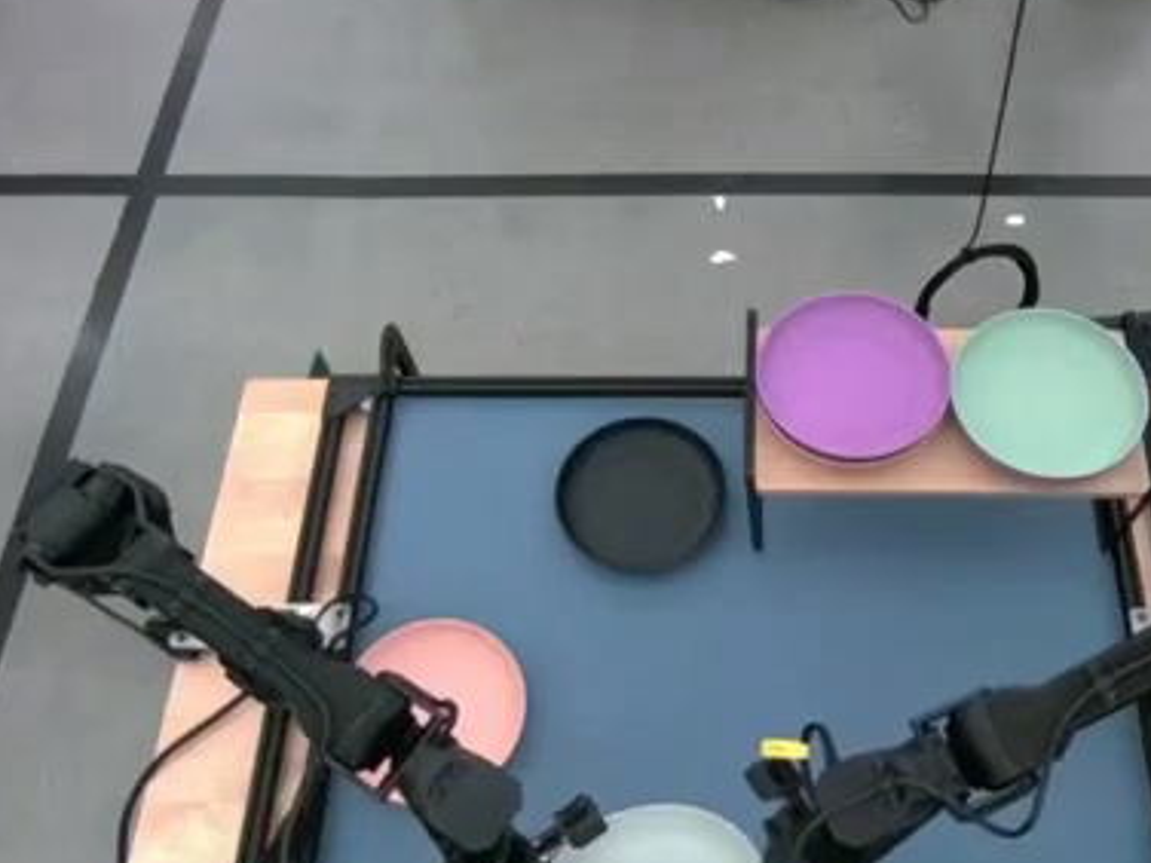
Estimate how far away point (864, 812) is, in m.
0.661
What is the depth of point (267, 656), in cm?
69.1
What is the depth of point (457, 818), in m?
0.666
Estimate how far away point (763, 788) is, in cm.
77.7
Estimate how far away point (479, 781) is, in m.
0.674
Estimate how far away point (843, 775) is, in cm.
67.3
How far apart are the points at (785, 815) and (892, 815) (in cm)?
14.3
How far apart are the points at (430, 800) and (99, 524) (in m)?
0.310
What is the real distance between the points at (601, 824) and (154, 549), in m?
0.380
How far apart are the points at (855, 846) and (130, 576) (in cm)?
54.2
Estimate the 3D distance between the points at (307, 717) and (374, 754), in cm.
5.5
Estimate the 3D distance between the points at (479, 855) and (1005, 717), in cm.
40.2
